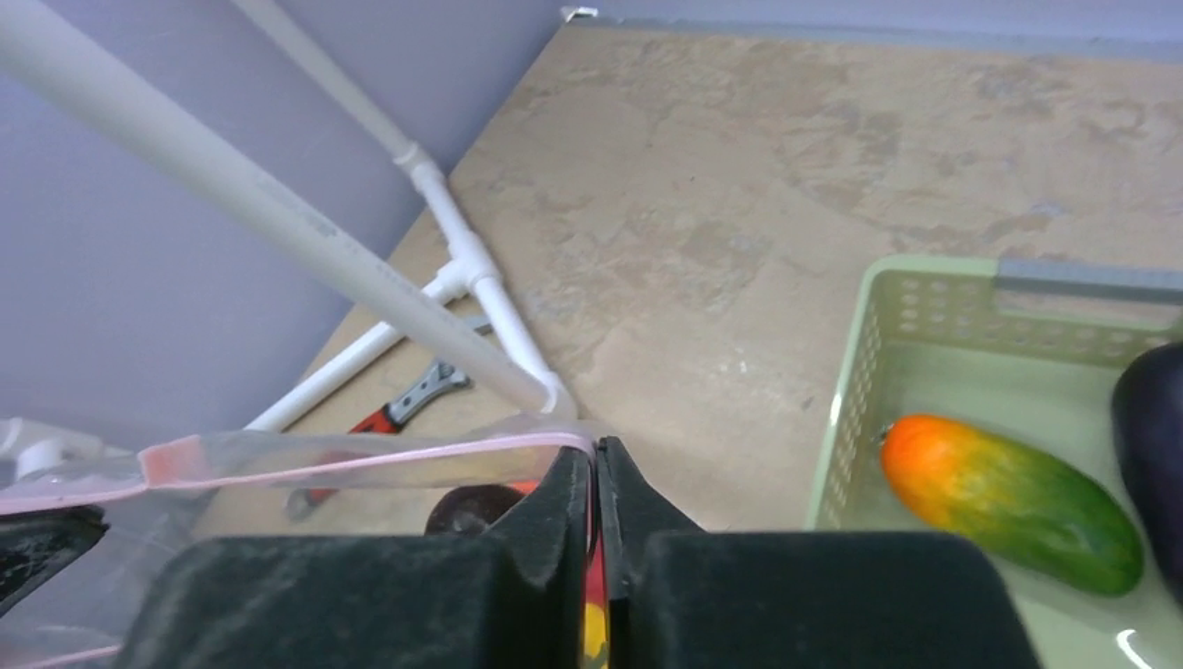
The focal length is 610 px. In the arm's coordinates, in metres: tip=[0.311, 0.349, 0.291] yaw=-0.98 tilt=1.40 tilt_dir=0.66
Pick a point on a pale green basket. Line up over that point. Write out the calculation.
Pale green basket: at (971, 351)
Going straight down, the gripper lands at: (779, 611)
Gap right in the picture ≈ 0.144 m
Gap up in the picture ≈ 0.142 m
Picture right, in the arm's axes = (cos(yaw), sin(yaw)) = (cos(-0.98), sin(-0.98)) = (0.557, -0.830)
Picture up, in the arm's axes = (-sin(yaw), cos(yaw)) = (0.830, 0.557)
Move = gap right × picture right + gap up × picture up = 0.144 × (0.557, -0.830) + 0.142 × (0.830, 0.557) = (0.198, -0.040) m
Target = tip + move = (0.311, 0.349) + (0.198, -0.040) = (0.509, 0.309) m
Distance to move = √(0.198² + (-0.040)²) = 0.202 m
Lined up before moving (within 0.02 m)? 0.202 ≥ 0.02, so no
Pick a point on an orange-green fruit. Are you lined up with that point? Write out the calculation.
Orange-green fruit: at (984, 487)
Going straight down, the gripper lands at: (779, 611)
Gap right in the picture ≈ 0.117 m
Gap up in the picture ≈ 0.042 m
Picture right, in the arm's axes = (cos(yaw), sin(yaw)) = (cos(-0.98), sin(-0.98)) = (0.557, -0.830)
Picture up, in the arm's axes = (-sin(yaw), cos(yaw)) = (0.830, 0.557)
Move = gap right × picture right + gap up × picture up = 0.117 × (0.557, -0.830) + 0.042 × (0.830, 0.557) = (0.100, -0.074) m
Target = tip + move = (0.311, 0.349) + (0.100, -0.074) = (0.411, 0.275) m
Distance to move = √(0.100² + (-0.074)²) = 0.124 m
Lined up (within 0.02 m)? 0.124 ≥ 0.02, so no
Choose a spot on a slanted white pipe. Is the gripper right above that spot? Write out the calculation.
Slanted white pipe: at (50, 56)
Going straight down, the gripper lands at: (779, 611)
Gap right in the picture ≈ -0.146 m
Gap up in the picture ≈ 0.120 m
Picture right, in the arm's axes = (cos(yaw), sin(yaw)) = (cos(-0.98), sin(-0.98)) = (0.557, -0.830)
Picture up, in the arm's axes = (-sin(yaw), cos(yaw)) = (0.830, 0.557)
Move = gap right × picture right + gap up × picture up = -0.146 × (0.557, -0.830) + 0.120 × (0.830, 0.557) = (0.018, 0.188) m
Target = tip + move = (0.311, 0.349) + (0.018, 0.188) = (0.329, 0.537) m
Distance to move = √(0.018² + 0.188²) = 0.189 m
Lined up (within 0.02 m)? 0.189 ≥ 0.02, so no
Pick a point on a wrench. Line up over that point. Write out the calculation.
Wrench: at (401, 404)
Going straight down, the gripper lands at: (779, 611)
Gap right in the picture ≈ -0.302 m
Gap up in the picture ≈ 0.189 m
Picture right, in the arm's axes = (cos(yaw), sin(yaw)) = (cos(-0.98), sin(-0.98)) = (0.557, -0.830)
Picture up, in the arm's axes = (-sin(yaw), cos(yaw)) = (0.830, 0.557)
Move = gap right × picture right + gap up × picture up = -0.302 × (0.557, -0.830) + 0.189 × (0.830, 0.557) = (-0.011, 0.356) m
Target = tip + move = (0.311, 0.349) + (-0.011, 0.356) = (0.300, 0.705) m
Distance to move = √((-0.011)² + 0.356²) = 0.356 m
Lined up before moving (within 0.02 m)? 0.356 ≥ 0.02, so no
